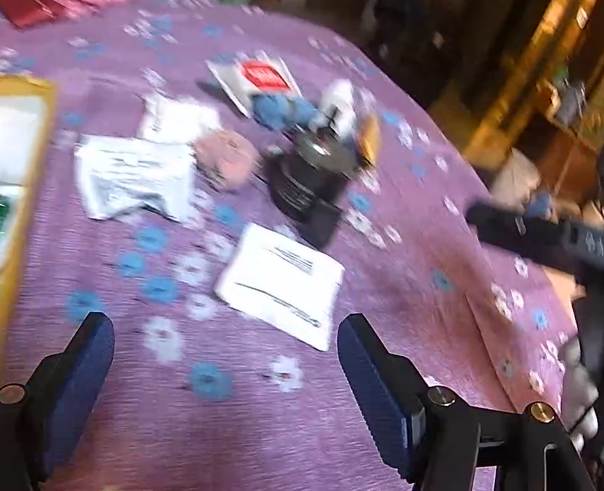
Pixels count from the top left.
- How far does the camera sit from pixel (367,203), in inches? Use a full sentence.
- Pixel (367,203) has a depth from the camera of 14.2 inches.
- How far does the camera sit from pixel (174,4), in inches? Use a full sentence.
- Pixel (174,4) has a depth from the camera of 21.5 inches.
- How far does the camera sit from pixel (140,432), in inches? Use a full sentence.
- Pixel (140,432) has a depth from the camera of 6.0 inches.
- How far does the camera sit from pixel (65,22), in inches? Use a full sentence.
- Pixel (65,22) has a depth from the camera of 15.2 inches.
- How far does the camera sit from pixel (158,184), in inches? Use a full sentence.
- Pixel (158,184) has a depth from the camera of 9.7 inches.
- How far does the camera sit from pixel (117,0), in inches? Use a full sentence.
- Pixel (117,0) has a depth from the camera of 18.9 inches.
